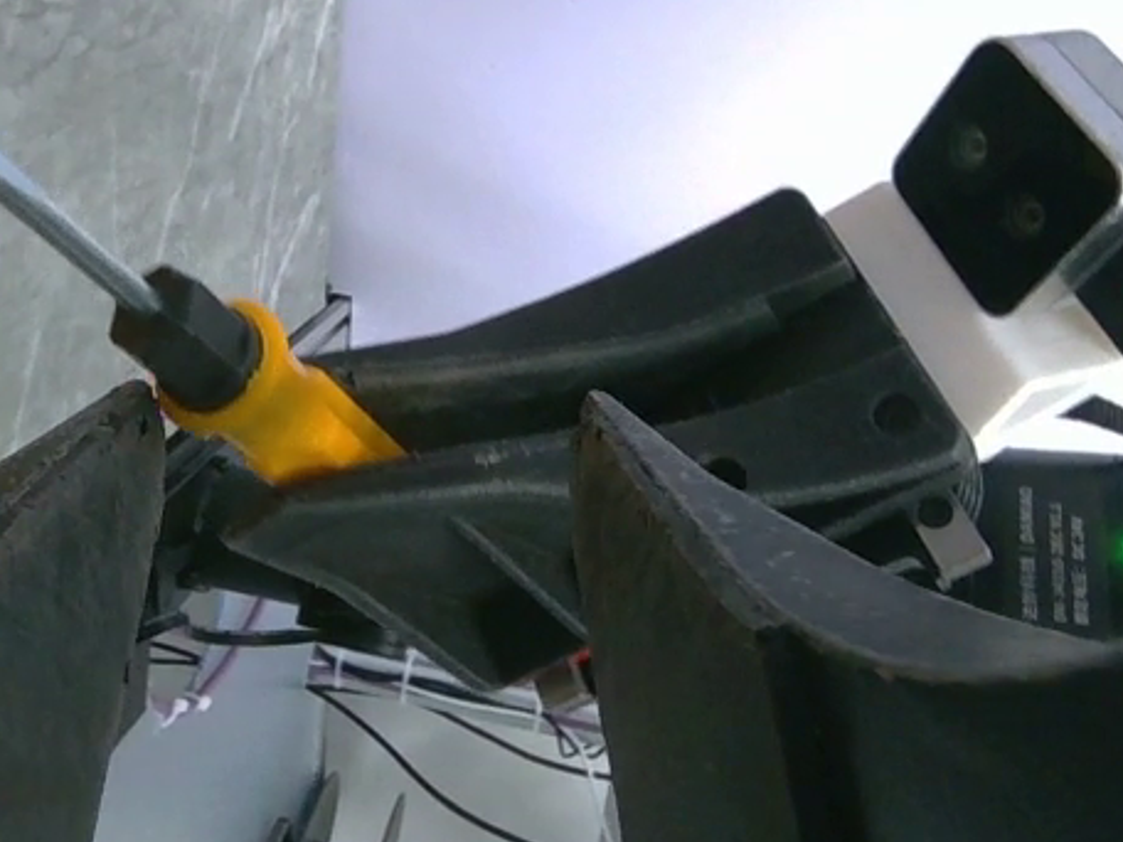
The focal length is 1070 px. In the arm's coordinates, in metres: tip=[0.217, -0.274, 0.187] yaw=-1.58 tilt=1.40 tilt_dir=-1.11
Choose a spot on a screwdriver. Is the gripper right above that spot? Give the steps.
Screwdriver: at (240, 395)
Going straight down, the gripper lands at: (308, 398)
Gap right in the image: about -0.013 m
Gap up in the image: about 0.007 m
Image right, in the arm's axes = (cos(yaw), sin(yaw)) = (cos(-1.58), sin(-1.58)) = (-0.009, -1.000)
Image up, in the arm's axes = (-sin(yaw), cos(yaw)) = (1.000, -0.009)
Move = gap right * image right + gap up * image up = -0.013 * (-0.009, -1.000) + 0.007 * (1.000, -0.009) = (0.007, 0.013) m
New position = tip + move = (0.217, -0.274) + (0.007, 0.013) = (0.224, -0.261) m
Distance to move = sqrt(0.007^2 + 0.013^2) = 0.015 m
Lined up (within 0.02 m)? 0.015 < 0.02, so yes
